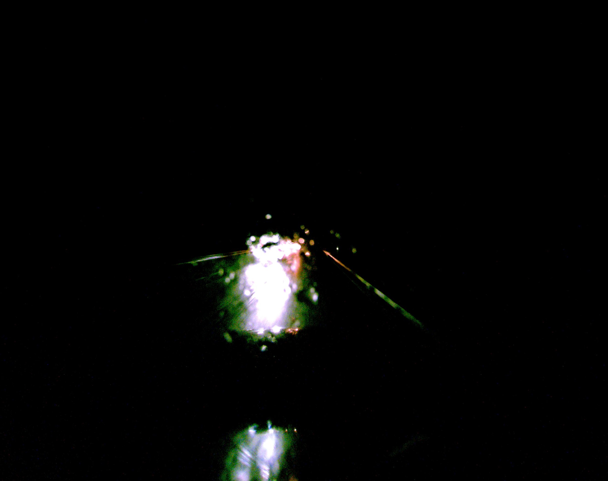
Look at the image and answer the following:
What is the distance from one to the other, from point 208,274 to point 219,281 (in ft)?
6.90

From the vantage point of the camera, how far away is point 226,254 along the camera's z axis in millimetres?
16382

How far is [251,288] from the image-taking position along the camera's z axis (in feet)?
24.5

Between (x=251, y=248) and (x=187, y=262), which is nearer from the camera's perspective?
(x=187, y=262)

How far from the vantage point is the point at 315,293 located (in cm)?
674

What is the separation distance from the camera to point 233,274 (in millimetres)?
10823

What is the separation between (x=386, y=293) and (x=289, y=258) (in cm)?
1445

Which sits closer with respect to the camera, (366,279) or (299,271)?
(366,279)

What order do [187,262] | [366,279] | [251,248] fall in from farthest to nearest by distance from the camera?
[251,248] → [187,262] → [366,279]

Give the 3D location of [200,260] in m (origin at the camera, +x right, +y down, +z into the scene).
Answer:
(-5.84, 1.13, 12.36)

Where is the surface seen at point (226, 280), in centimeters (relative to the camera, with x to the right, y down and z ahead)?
(-329, 162, 914)

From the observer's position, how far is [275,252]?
19.2 meters

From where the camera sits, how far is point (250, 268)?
13017 mm

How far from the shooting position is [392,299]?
5517 mm

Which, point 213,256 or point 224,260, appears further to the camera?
point 224,260

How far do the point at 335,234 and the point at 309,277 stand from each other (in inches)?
1468

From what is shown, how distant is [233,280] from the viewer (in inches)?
357

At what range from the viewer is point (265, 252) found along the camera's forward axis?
62.0 ft

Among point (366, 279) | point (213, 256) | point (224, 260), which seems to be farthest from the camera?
point (224, 260)

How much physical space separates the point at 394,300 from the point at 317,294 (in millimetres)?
2204

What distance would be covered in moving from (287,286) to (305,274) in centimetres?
281

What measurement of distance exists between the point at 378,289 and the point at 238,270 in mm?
7902

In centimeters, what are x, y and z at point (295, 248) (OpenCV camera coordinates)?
(-245, 174, 4431)
